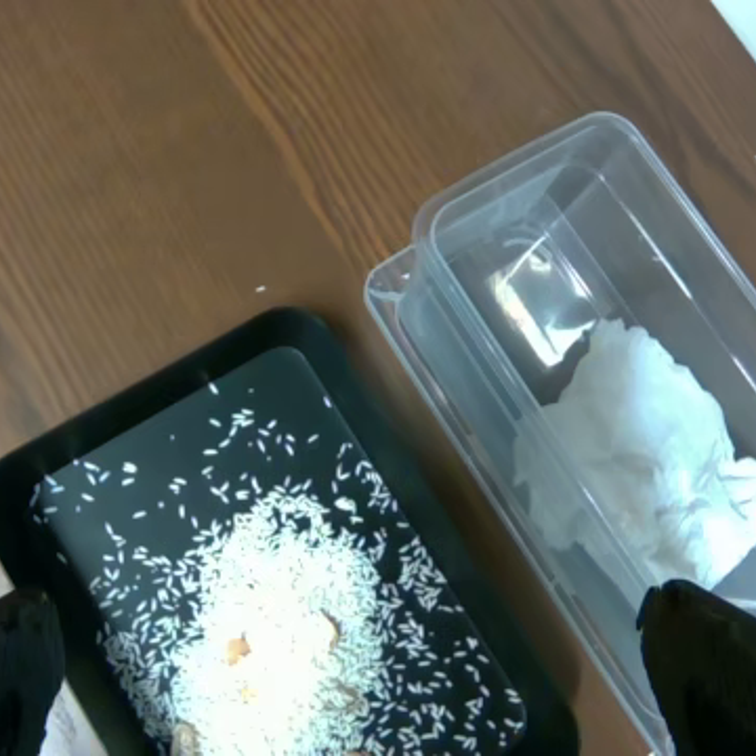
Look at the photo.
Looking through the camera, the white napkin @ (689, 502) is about 37.1 cm away.
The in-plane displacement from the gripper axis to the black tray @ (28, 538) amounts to 16.1 cm left and 15.2 cm down.
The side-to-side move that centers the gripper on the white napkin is 18.8 cm right.
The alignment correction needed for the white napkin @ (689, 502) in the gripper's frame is 18.8 cm right and 15.2 cm down.
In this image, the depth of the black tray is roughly 34.4 cm.
